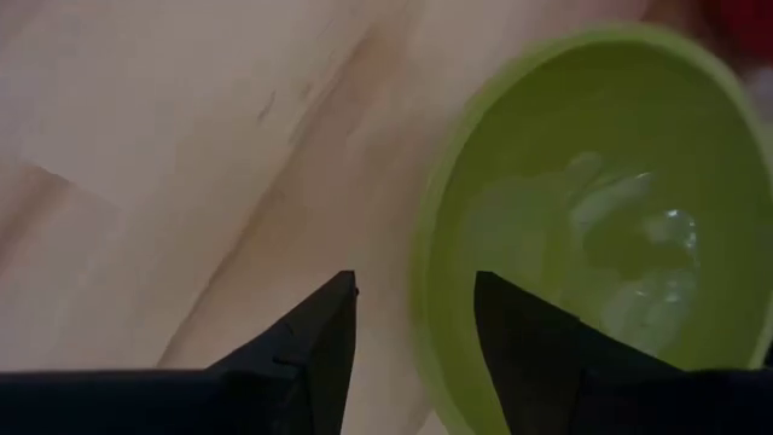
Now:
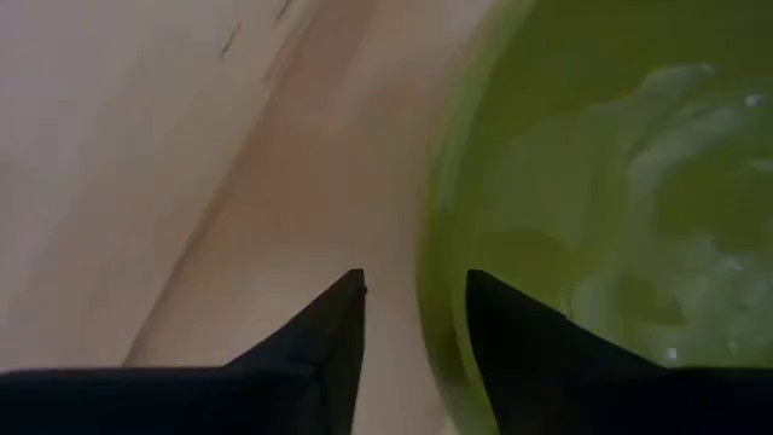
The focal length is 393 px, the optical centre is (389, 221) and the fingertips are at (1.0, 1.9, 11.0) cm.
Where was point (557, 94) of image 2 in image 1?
[513, 161]
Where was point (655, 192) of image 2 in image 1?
[586, 236]
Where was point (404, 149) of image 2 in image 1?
[397, 193]
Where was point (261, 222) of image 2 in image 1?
[280, 250]
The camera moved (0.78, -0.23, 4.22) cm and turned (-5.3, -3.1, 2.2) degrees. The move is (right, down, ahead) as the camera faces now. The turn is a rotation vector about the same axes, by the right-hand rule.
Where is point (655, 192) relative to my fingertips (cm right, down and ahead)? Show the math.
Same point in image 1: (586, 236)
Lens distortion: small
Corrected for the turn = (586, 236) rotated by (5.3, 3.1, -2.2) degrees = (613, 191)
Parallax in x = 613 - 655 = -42 px
Pixels from centre = 613 - 389 = 224 px
Depth = (focal length · move right - pixels from centre · move ahead) / parallax = (393 · 0.78 - 224 · 4.22) / (-42) = (306.54 - 945.28) / (-42) = -638.74 / (-42) = 15.2 cm
Right of the camera = (x - centre x) · depth / focal length = (655 - 389) · 15.2 / 393 = 10.3 cm
Down from the camera = (y - centre y) · depth / focal length = (192 - 221) · 15.2 / 393 = -1.1 cm
Offset = (right, down, depth) - fingertips = (10.3, -1.1, 15.2) - (1.0, 1.9, 11.0) = (9.3, -3.0, 4.2) cm
If I closed now, would that point be between the fingertips? no
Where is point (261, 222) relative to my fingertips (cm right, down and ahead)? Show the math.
Same point in image 1: (280, 250)
Lens distortion: small
Corrected for the turn = (280, 250) rotated by (5.3, 3.1, -2.2) degrees = (303, 217)
Parallax in x = 303 - 261 = 42 px
Pixels from centre = 303 - 389 = -86 px
Depth = (focal length · move right - pixels from centre · move ahead) / parallax = (393 · 0.78 - (-86) · 4.22) / 42 = (306.54 - (-362.92)) / 42 = 669.46 / 42 = 15.9 cm
Right of the camera = (x - centre x) · depth / focal length = (261 - 389) · 15.9 / 393 = -5.2 cm
Down from the camera = (y - centre y) · depth / focal length = (222 - 221) · 15.9 / 393 = 0.0 cm
Offset = (right, down, depth) - fingertips = (-5.2, 0.0, 15.9) - (1.0, 1.9, 11.0) = (-6.2, -1.9, 4.9) cm
If I closed now, would that point be between the fingertips? no
